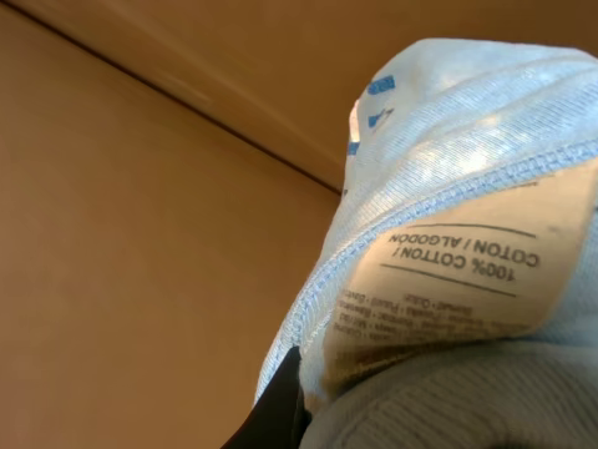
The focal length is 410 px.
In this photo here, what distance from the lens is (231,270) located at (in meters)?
0.39

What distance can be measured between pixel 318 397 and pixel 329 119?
316mm

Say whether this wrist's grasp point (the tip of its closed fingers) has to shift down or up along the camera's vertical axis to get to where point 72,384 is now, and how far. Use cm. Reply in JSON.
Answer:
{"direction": "down", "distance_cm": 7.6}

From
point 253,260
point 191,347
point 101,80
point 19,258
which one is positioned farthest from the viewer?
point 253,260

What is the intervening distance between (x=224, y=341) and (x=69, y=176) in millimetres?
183

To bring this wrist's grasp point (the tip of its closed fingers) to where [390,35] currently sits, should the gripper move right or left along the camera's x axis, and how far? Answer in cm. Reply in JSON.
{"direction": "right", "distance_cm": 5.4}

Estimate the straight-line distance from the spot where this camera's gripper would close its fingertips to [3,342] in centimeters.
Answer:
26.1

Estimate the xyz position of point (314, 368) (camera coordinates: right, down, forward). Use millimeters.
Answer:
(3, 26, 74)

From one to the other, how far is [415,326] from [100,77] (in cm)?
32.8

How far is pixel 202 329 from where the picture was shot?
35.9 cm

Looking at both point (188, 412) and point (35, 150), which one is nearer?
point (35, 150)

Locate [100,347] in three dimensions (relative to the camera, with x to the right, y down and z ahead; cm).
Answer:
(-14.2, 8.9, 30.6)

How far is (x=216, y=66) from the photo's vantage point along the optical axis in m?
0.32

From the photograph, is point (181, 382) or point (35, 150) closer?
point (35, 150)

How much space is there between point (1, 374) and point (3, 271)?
0.06 meters

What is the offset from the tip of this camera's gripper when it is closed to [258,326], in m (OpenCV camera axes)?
(-0.047, 0.066, 0.309)

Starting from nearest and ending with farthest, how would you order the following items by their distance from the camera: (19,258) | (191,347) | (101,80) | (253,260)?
(19,258) → (101,80) → (191,347) → (253,260)

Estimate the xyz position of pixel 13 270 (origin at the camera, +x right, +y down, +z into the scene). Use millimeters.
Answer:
(-181, 29, 274)

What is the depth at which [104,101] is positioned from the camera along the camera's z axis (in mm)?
319

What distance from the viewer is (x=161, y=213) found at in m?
0.35

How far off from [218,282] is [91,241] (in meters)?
0.11

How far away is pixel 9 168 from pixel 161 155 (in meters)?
0.10

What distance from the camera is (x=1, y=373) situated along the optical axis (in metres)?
0.27

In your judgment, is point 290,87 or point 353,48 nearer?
point 353,48

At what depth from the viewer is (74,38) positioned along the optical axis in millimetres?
299

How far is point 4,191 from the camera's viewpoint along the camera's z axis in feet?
0.90

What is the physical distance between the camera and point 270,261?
0.43 meters
